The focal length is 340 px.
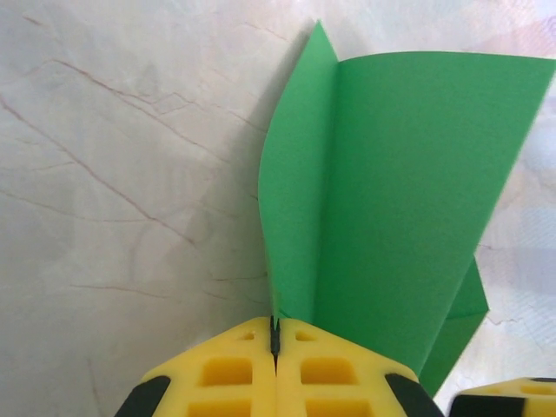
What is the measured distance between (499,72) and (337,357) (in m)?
0.09

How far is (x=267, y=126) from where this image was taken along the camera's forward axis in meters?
0.12

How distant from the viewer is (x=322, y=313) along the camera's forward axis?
4.53 inches

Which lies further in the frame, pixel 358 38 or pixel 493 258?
pixel 493 258

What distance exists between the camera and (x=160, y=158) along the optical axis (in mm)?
93

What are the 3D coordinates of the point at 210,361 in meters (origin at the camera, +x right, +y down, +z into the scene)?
(-0.013, 0.031, 0.070)

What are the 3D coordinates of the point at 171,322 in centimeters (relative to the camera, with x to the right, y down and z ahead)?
(-2.8, 3.1, 9.4)

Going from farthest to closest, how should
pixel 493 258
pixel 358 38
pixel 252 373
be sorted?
1. pixel 493 258
2. pixel 358 38
3. pixel 252 373

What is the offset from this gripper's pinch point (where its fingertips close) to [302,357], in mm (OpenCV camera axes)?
(5, -5, -23)

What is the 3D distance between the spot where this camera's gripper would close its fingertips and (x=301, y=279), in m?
0.03

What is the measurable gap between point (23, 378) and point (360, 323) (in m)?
0.09

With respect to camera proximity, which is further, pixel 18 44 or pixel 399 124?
pixel 399 124

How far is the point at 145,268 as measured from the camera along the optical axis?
0.294 feet

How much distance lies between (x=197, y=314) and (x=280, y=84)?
8.0 cm

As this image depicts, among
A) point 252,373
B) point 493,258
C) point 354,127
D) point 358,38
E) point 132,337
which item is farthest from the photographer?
point 493,258

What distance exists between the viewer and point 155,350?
91 millimetres

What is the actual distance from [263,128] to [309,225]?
3.7 cm

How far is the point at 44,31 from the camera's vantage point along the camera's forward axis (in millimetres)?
77

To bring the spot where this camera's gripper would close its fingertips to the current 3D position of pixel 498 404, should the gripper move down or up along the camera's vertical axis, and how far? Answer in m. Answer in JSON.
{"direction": "down", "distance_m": 0.028}

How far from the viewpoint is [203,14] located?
101 mm

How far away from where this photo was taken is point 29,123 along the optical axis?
0.07m

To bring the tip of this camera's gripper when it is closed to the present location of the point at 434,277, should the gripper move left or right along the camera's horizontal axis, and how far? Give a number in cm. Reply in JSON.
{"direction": "right", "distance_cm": 4.5}

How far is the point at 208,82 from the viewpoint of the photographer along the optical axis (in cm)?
10.2

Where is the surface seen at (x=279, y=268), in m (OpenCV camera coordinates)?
(0.002, 0.019, 0.111)

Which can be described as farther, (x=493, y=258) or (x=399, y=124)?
(x=493, y=258)

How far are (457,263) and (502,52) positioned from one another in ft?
0.75
